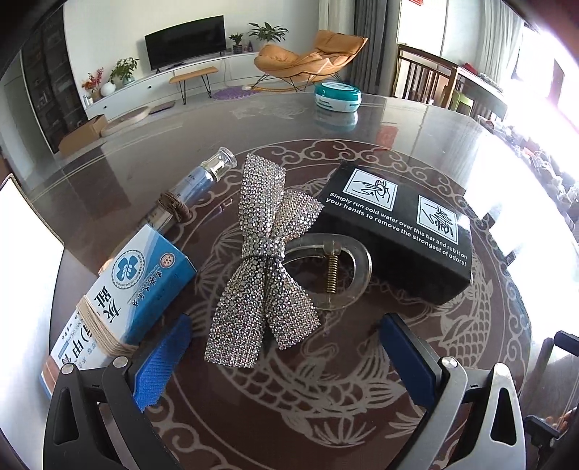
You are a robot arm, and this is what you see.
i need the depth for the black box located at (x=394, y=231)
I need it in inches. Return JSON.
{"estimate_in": 4.3}
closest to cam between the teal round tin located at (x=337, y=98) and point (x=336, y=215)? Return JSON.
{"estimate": "point (x=336, y=215)"}
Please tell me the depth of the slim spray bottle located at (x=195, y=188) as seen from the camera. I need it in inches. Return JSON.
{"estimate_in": 6.0}
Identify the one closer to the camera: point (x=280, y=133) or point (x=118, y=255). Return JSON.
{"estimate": "point (x=118, y=255)"}
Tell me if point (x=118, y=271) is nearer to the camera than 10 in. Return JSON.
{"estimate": true}
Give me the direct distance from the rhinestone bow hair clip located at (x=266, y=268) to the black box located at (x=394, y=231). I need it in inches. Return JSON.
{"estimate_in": 2.8}
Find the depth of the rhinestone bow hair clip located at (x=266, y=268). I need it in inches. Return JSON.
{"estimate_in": 3.3}
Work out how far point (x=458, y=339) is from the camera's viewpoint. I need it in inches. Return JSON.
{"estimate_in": 4.1}
